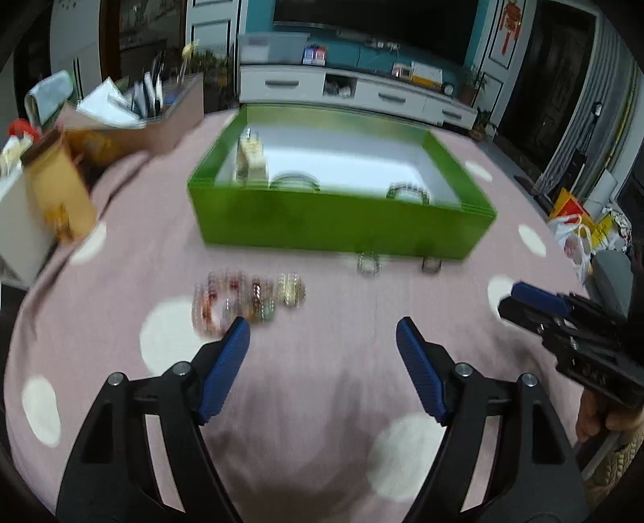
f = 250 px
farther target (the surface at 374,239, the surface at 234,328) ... surface at 374,239
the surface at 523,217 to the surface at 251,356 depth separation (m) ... 0.192
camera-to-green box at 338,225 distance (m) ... 0.202
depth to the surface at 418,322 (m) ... 0.196
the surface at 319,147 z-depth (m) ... 0.348
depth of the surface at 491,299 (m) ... 0.220
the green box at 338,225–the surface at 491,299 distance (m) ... 0.186
